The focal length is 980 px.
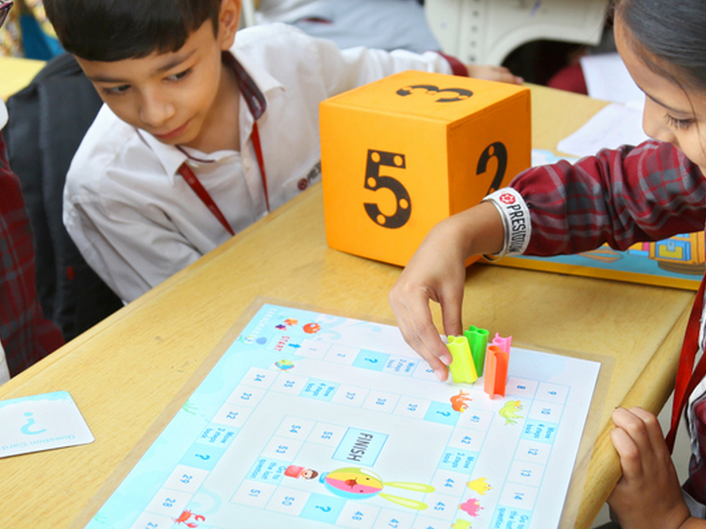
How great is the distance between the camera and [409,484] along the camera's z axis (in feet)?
2.57

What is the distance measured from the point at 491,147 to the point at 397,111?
0.43ft

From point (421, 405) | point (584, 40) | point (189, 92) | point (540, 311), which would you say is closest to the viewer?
point (421, 405)

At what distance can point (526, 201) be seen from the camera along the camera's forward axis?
3.57 feet

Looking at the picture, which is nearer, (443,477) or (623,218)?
(443,477)

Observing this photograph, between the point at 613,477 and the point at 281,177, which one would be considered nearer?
the point at 613,477

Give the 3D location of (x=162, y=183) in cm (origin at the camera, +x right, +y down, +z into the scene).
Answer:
(-28, -12, 143)

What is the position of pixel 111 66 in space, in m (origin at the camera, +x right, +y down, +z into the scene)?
(-0.32, -0.26, 1.30)

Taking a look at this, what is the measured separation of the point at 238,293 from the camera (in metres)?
1.09

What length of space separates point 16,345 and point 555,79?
1778 mm

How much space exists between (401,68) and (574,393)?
934 mm

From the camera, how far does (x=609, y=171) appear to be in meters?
1.11

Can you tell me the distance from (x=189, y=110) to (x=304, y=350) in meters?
0.52

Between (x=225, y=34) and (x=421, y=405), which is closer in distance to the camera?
(x=421, y=405)

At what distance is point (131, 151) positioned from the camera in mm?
1418

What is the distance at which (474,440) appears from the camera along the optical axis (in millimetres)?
830

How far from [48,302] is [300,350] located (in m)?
0.81

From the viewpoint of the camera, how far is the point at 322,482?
0.79m

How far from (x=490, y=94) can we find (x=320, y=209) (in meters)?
0.29

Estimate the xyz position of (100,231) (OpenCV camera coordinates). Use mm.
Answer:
(-370, -49, 1459)

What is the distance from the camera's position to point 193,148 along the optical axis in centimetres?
147

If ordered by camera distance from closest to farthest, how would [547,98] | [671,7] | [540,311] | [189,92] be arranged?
[671,7] → [540,311] → [189,92] → [547,98]

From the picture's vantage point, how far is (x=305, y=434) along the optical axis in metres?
0.84
